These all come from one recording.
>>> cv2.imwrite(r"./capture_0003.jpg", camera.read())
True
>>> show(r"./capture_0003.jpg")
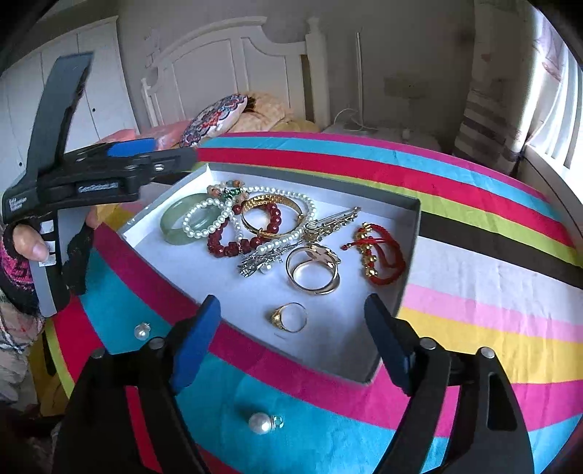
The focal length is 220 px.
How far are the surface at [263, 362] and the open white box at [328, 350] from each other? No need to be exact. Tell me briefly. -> Close to 4 centimeters.
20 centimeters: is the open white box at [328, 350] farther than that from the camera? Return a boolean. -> false
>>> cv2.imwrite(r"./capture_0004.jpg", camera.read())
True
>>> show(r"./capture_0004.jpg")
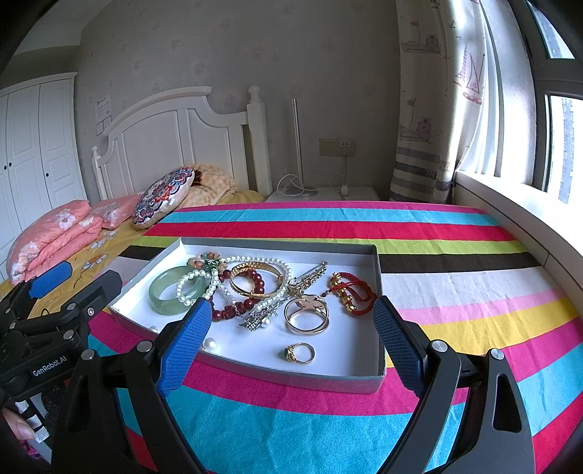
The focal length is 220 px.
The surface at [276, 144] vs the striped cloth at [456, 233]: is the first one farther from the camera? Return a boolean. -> true
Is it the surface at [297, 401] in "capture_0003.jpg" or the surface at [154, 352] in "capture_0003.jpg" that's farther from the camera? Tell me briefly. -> The surface at [297, 401] in "capture_0003.jpg" is more distant.
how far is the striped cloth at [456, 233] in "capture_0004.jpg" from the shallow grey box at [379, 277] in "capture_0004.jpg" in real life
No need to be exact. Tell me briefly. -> That's roughly 24 centimeters.
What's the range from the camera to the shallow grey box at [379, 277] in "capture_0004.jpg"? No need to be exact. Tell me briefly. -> Somewhere near 21 centimeters.
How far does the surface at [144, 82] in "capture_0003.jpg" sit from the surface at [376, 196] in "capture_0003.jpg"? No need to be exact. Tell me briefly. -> Somewhere around 210 centimeters.
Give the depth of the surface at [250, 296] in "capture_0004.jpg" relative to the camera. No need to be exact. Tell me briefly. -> That's 23 centimeters.
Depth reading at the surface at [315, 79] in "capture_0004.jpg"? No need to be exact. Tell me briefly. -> Around 87 centimeters.
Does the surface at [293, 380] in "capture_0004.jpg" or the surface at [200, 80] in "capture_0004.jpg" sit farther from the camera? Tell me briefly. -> Farther: the surface at [200, 80] in "capture_0004.jpg"
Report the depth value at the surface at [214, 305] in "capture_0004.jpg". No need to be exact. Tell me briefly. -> Its depth is about 23 centimeters.
